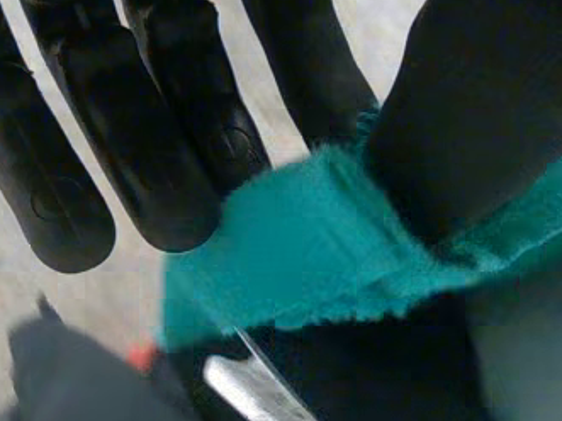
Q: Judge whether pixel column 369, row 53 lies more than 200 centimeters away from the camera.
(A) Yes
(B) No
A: (B) No
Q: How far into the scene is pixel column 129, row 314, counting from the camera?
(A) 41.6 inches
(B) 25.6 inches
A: (B) 25.6 inches
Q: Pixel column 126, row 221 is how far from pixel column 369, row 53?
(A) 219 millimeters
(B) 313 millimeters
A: (B) 313 millimeters
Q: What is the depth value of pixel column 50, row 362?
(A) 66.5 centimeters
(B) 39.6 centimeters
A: (B) 39.6 centimeters
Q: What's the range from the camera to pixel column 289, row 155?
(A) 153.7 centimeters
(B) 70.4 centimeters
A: (B) 70.4 centimeters
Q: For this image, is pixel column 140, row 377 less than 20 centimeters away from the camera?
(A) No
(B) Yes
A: (A) No
